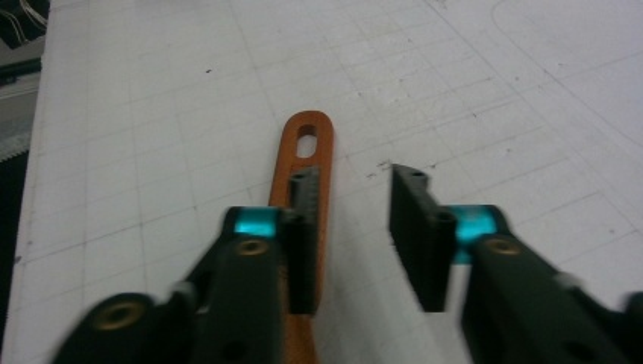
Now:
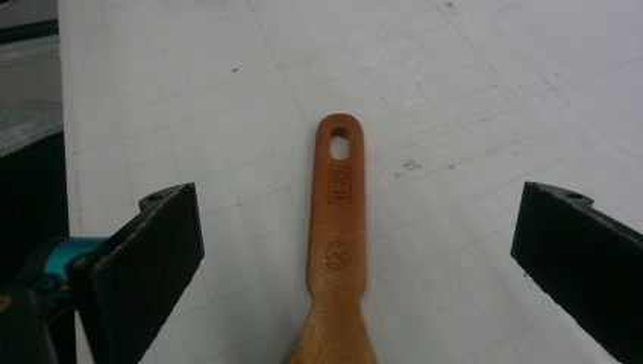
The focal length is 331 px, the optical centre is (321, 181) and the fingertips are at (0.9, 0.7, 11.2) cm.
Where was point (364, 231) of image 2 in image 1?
[324, 236]
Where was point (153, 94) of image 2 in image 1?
[124, 97]
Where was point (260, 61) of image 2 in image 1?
[235, 62]
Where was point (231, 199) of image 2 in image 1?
[187, 202]
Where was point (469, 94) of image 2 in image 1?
[458, 89]
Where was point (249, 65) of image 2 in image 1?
[223, 66]
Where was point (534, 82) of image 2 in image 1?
[534, 74]
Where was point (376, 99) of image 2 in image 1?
[354, 96]
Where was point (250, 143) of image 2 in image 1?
[215, 143]
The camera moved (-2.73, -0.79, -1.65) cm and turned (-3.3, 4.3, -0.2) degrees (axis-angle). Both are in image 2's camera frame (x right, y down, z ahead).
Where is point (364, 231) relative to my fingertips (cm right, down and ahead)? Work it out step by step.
Match in image 1: (324, 236)
Lens distortion: small
With the camera's turn undone = (324, 236) rotated by (3.3, -4.3, 0.2) degrees = (299, 217)
Parallax in x = 299 - 364 = -65 px
Pixels from centre = 299 - 321 = -22 px
Depth = (focal length * move right - pixels from centre * move ahead) / parallax = (331 * (-2.73) - (-22) * (-1.65)) / (-65) = (-903.63 - 36.3) / (-65) = -939.93 / (-65) = 14.5 cm
Right of the camera = (x - centre x) * depth / focal length = (364 - 321) * 14.5 / 331 = 1.9 cm
Down from the camera = (y - centre y) * depth / focal length = (231 - 181) * 14.5 / 331 = 2.2 cm
Offset = (right, down, depth) - fingertips = (1.9, 2.2, 14.5) - (0.9, 0.7, 11.2) = (1.0, 1.5, 3.3) cm
If I closed now, would that point be between the fingertips? no
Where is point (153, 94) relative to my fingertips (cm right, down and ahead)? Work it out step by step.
Match in image 1: (124, 97)
Lens distortion: small
With the camera's turn undone = (124, 97) rotated by (3.3, -4.3, 0.2) degrees = (85, 71)
Parallax in x = 85 - 153 = -68 px
Pixels from centre = 85 - 321 = -236 px
Depth = (focal length * move right - pixels from centre * move ahead) / parallax = (331 * (-2.73) - (-236) * (-1.65)) / (-68) = (-903.63 - 389.4) / (-68) = -1293.03 / (-68) = 19.0 cm
Right of the camera = (x - centre x) * depth / focal length = (153 - 321) * 19.0 / 331 = -9.6 cm
Down from the camera = (y - centre y) * depth / focal length = (94 - 181) * 19.0 / 331 = -5.0 cm
Offset = (right, down, depth) - fingertips = (-9.6, -5.0, 19.0) - (0.9, 0.7, 11.2) = (-10.5, -5.7, 7.8) cm
If I closed now, would that point be between the fingertips? no
